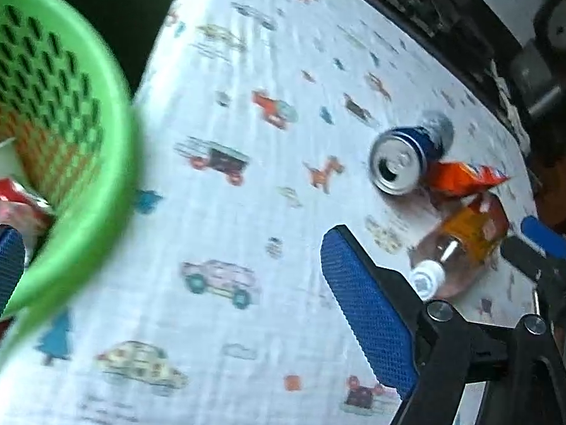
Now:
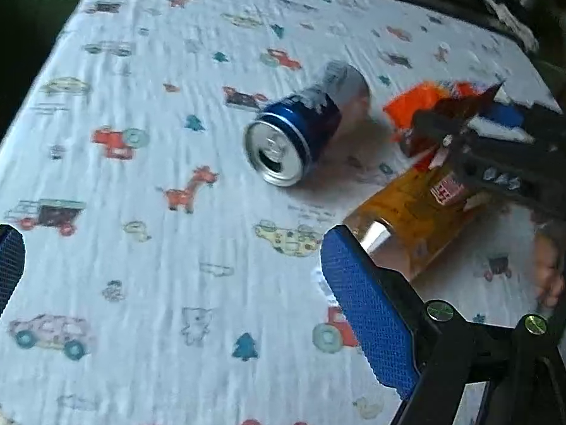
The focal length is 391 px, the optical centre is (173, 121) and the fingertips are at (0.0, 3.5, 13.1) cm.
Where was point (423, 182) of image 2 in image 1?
[479, 220]
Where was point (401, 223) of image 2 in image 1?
[471, 246]
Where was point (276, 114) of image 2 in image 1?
[410, 136]
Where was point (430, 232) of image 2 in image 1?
[480, 257]
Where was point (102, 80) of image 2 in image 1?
[254, 44]
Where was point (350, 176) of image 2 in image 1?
[418, 202]
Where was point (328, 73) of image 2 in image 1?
[439, 119]
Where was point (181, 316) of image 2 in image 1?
[319, 280]
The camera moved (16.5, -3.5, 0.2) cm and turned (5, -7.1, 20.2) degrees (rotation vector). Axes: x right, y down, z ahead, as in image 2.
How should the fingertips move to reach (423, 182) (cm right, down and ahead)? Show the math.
Match in image 1: (479, 220)
Lens distortion: too large to triangulate
Estimated depth ≈ 22.3 cm
Right of the camera ≈ 16.9 cm
Down from the camera ≈ 4.1 cm
From the fingertips = (right, down, depth) - fingertips = (16.9, 4.1, 22.3) - (0.0, 3.5, 13.1) = (16.9, 0.6, 9.2) cm
Between the fingers? no
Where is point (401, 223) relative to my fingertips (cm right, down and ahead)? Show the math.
Match in image 1: (471, 246)
Lens distortion: too large to triangulate
Estimated depth ≈ 20.1 cm
Right of the camera ≈ 13.8 cm
Down from the camera ≈ 6.2 cm
From the fingertips = (right, down, depth) - fingertips = (13.8, 6.2, 20.1) - (0.0, 3.5, 13.1) = (13.8, 2.7, 7.0) cm
Between the fingers? no
